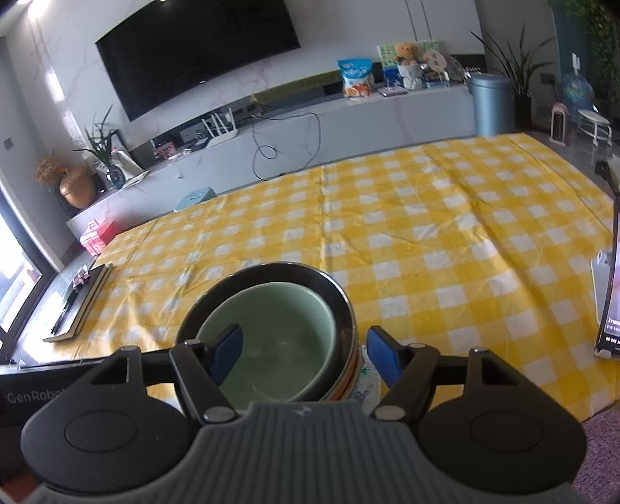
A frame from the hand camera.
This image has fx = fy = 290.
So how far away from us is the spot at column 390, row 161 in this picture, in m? 0.538 m
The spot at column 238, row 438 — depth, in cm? 4.7 cm
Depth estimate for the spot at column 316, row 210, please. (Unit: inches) 18.9 in
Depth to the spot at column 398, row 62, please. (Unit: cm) 133.7 cm
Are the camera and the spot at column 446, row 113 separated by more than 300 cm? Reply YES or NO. NO
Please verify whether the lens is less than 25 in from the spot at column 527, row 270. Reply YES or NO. YES
